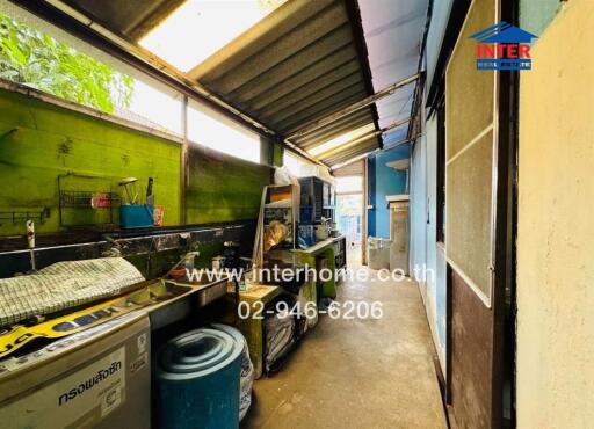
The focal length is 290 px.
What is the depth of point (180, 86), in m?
2.656
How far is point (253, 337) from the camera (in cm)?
253.4
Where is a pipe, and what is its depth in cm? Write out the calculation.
Location: (350, 108)
Endpoints: (287, 137), (419, 75)
Apparent size = √((419 - 287)² + (137 - 75)²) = 146 px
True size ≈ 200.0 cm
Depth = focal length · true size / apparent size = 290 · 200.0 / 146 = 397.3 cm
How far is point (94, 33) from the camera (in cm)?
205.1
